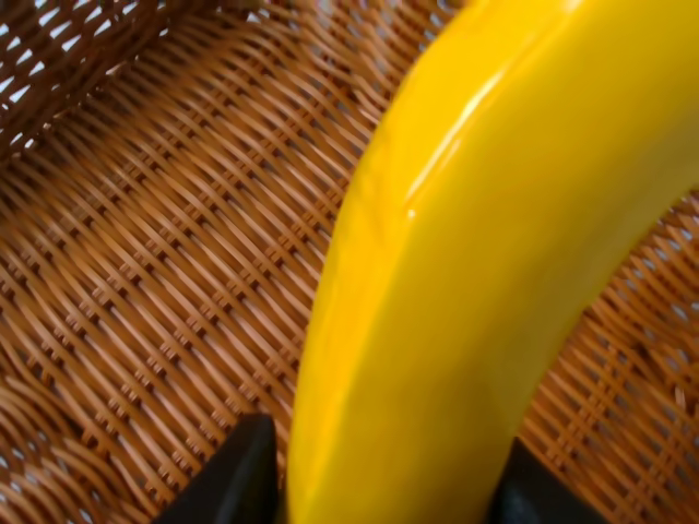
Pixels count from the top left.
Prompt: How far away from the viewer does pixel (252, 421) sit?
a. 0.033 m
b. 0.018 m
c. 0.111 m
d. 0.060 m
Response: c

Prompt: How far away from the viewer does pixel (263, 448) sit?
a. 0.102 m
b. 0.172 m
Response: a

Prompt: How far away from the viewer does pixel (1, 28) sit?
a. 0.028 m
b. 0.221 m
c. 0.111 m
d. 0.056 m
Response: b

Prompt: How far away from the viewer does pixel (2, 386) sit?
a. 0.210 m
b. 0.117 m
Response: a

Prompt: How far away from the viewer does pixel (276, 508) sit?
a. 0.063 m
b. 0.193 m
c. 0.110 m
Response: c

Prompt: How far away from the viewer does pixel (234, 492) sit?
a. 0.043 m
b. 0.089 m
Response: b

